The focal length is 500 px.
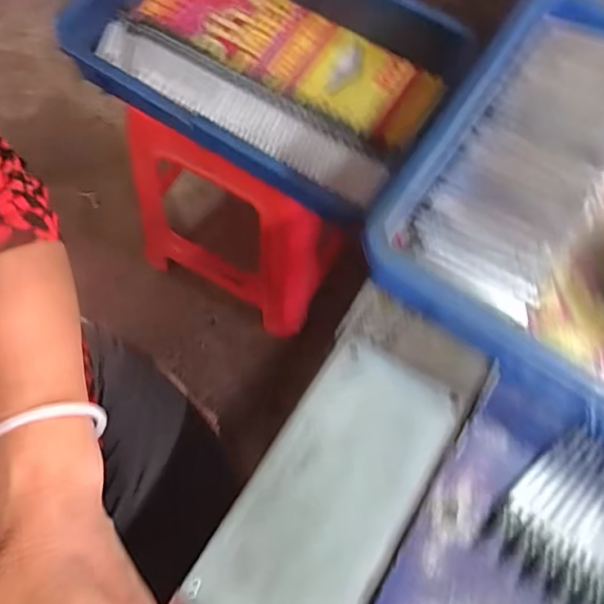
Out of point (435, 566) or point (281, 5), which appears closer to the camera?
point (435, 566)

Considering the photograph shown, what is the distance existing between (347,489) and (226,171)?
0.420 m

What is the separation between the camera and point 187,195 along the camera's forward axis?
1069mm

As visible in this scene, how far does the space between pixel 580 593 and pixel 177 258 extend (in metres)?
0.768

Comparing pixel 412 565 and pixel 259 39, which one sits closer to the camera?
pixel 412 565

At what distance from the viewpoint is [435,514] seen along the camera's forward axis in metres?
0.338

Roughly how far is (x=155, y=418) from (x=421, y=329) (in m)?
0.245

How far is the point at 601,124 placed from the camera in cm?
36.4

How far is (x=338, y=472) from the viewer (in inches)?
13.15

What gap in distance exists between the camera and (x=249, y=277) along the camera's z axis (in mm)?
891

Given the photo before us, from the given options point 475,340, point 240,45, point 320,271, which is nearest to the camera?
point 475,340

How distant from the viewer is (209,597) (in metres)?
0.306

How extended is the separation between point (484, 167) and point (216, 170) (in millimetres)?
354

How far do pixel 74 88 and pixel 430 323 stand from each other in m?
1.109

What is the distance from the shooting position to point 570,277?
0.385 m

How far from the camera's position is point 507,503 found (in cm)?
34.5

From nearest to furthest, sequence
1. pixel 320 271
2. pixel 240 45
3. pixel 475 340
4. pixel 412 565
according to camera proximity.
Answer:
pixel 412 565
pixel 475 340
pixel 240 45
pixel 320 271

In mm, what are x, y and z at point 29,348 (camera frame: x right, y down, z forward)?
(-146, 24, 258)

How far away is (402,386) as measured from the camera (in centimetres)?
35.3

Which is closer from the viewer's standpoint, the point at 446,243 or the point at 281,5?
the point at 446,243

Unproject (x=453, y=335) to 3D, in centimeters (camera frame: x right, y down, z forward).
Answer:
(10.7, 2.3, 37.1)

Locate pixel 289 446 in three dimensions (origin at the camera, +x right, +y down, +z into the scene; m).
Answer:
(-0.010, 0.095, 0.337)

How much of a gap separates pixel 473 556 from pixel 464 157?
0.272m
